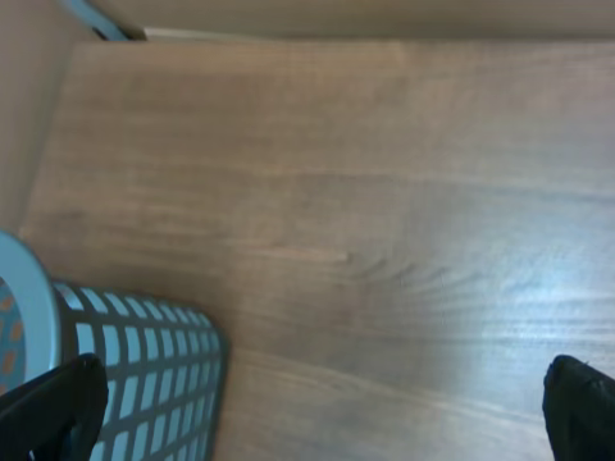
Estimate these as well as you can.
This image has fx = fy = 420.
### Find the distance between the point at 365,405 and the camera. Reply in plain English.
That's 40.9 centimetres.

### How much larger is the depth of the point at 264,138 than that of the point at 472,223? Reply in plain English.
About 8.9 centimetres further away.

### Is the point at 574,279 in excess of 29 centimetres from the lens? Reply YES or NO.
YES

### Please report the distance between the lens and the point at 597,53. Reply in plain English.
Its depth is about 41.1 centimetres.

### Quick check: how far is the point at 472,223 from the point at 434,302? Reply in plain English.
That's roughly 8.9 centimetres.

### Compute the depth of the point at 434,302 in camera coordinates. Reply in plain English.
The point at 434,302 sits about 40.9 centimetres away.

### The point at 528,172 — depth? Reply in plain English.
Looks like 40.8 centimetres.

